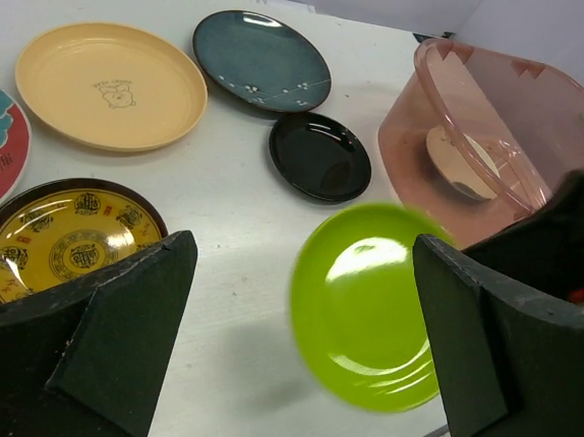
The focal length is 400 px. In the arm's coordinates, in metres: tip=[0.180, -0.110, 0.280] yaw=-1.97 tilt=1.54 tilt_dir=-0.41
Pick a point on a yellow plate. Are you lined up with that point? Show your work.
Yellow plate: at (65, 229)
Spot straight below the gripper: (179, 387)
Error right in the image ≈ -0.132 m
Error up in the image ≈ 0.122 m
Image right, in the arm's axes = (cos(yaw), sin(yaw)) = (cos(-1.97), sin(-1.97)) = (-0.389, -0.921)
Image up, in the arm's axes = (-sin(yaw), cos(yaw)) = (0.921, -0.389)
Move = error right × image right + error up × image up = -0.132 × (-0.389, -0.921) + 0.122 × (0.921, -0.389) = (0.164, 0.074) m
New position = tip + move = (0.180, -0.110) + (0.164, 0.074) = (0.344, -0.036) m
Length of the move = √(0.164² + 0.074²) = 0.180 m
Lined up (within 0.02 m)? 0.180 ≥ 0.02, so no
